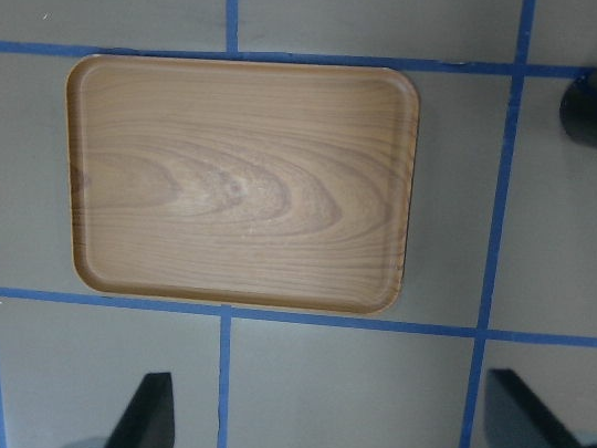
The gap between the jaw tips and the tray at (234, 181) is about 0.318 m.
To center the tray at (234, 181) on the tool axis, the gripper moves 0.059 m left and 0.041 m up.
